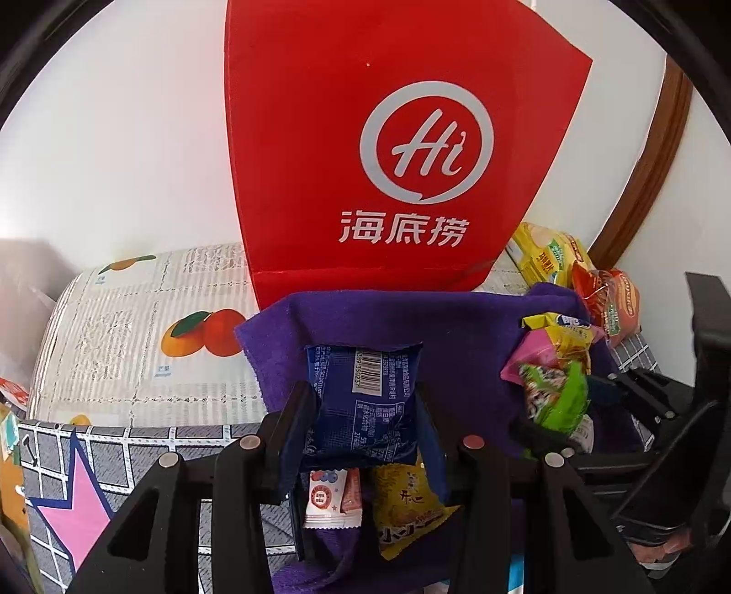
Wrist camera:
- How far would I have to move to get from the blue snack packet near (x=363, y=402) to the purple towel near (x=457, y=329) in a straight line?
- 161 mm
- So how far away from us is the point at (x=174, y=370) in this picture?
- 188 mm
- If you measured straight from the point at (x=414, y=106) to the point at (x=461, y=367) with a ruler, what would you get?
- 196 mm
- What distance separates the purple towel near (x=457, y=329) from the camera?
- 238 mm
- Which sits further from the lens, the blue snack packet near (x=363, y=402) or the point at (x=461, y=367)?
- the point at (x=461, y=367)
